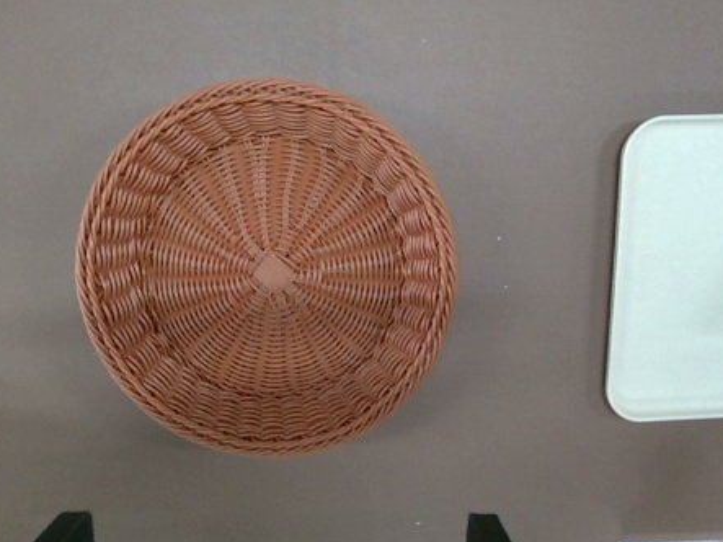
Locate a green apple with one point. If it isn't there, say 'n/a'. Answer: n/a
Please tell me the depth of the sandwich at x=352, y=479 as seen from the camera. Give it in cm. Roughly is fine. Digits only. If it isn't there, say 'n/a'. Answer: n/a
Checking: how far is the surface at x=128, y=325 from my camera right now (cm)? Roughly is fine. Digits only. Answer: 51
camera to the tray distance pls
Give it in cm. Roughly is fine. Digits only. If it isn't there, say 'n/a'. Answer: 57
